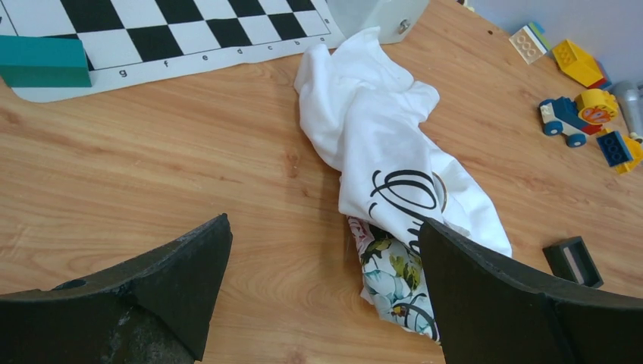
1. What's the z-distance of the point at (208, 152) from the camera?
The depth of the point at (208, 152) is 11.2 inches.
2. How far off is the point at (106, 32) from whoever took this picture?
The depth of the point at (106, 32) is 11.0 inches.
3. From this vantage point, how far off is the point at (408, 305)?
The camera is separated from the point at (408, 305) by 9.8 inches.
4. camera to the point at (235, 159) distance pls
The distance from the camera to the point at (235, 159) is 11.5 inches.
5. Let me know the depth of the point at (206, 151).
The point at (206, 151) appears at a camera distance of 11.1 inches.
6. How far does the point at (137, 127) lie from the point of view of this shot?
From where the picture was taken, the point at (137, 127) is about 10.4 inches away.
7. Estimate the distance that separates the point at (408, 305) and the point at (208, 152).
Measured in 3D, the distance from the point at (408, 305) to the point at (208, 152) is 8.1 inches.
